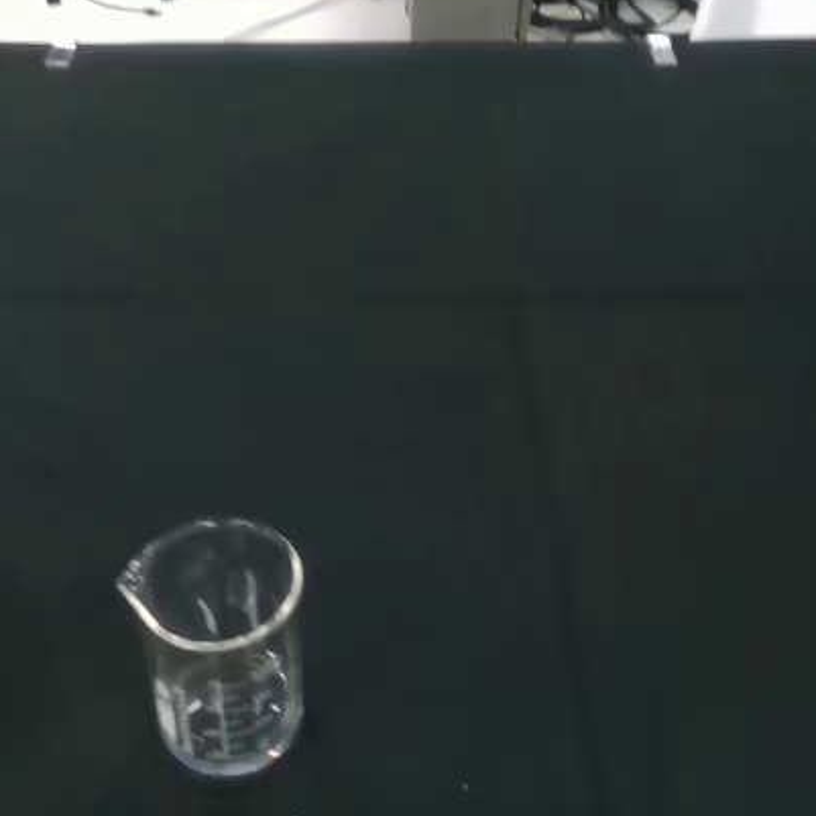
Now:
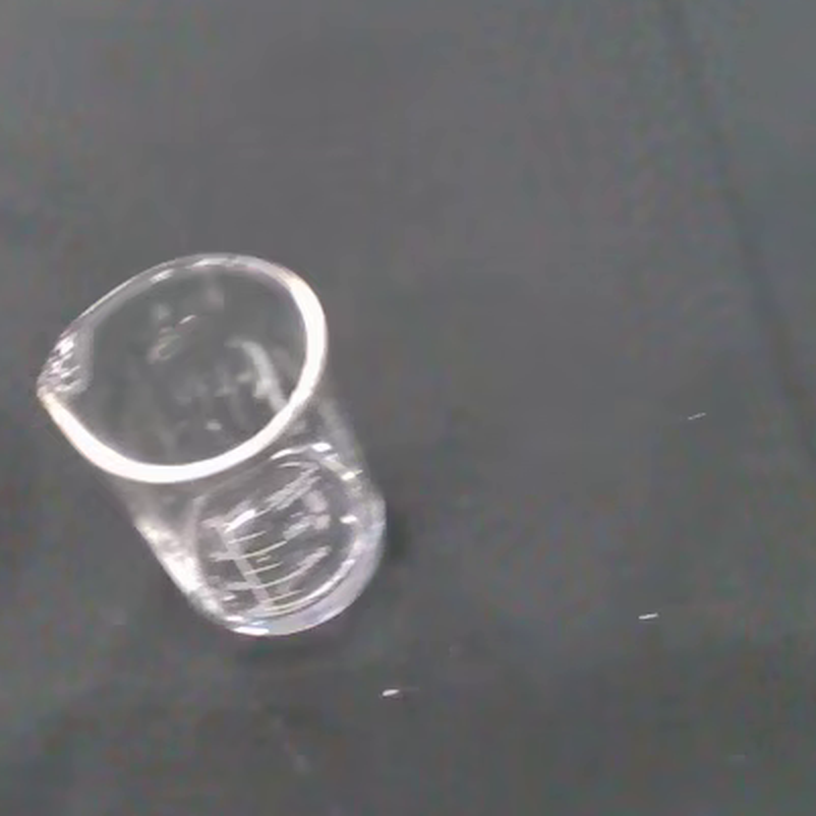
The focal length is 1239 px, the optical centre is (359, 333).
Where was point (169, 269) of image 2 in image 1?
[212, 522]
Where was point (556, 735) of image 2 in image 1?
out of view
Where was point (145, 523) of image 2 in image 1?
[158, 680]
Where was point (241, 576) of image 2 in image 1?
[217, 725]
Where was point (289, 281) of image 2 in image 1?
[287, 544]
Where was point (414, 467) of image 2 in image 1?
[327, 676]
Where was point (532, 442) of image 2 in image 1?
[407, 670]
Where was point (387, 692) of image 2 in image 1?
out of view
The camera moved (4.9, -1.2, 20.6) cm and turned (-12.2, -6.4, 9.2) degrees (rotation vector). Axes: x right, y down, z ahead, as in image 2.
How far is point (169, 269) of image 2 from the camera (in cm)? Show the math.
Same point in image 1: (212, 522)
Lens distortion: small
Without the rotation = (212, 522) rotated by (12.2, 6.4, -9.2) degrees = (362, 267)
Shift in x = 362 - 169 = 193 px
Pixels from centre = 362 - 359 = 3 px
Depth = (focal length * move right - pixels from centre * move ahead) / shift = (1239 * 4.9 - 3 * 20.6) / 193 = (6071.1 - 61.8) / 193 = 6009.3 / 193 = 31.1 cm
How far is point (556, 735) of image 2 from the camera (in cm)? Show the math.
Same point in image 1: out of view, so can't triangulate
Depth by eye ≈ 32.5 cm
